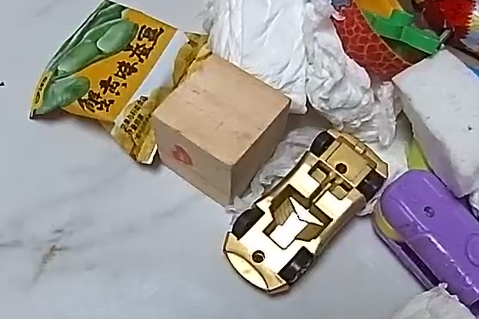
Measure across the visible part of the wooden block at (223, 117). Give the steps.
Physical size ≈ 4.4 cm
Opposite edges: (182, 176), (253, 77)
Size in the image = √((253 − 182)² + (176 − 77)²) = 122 px
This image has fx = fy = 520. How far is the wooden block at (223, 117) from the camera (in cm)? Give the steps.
Depth = focal length × physical size ÷ size in the image = 520 × 4.4 ÷ 122 = 18.8 cm
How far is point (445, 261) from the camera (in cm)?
15.9
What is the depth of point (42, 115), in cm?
21.6
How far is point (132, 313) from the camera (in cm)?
17.8
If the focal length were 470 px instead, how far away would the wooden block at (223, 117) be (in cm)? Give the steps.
Depth = focal length × physical size ÷ size in the image = 470 × 4.4 ÷ 122 = 17.0 cm
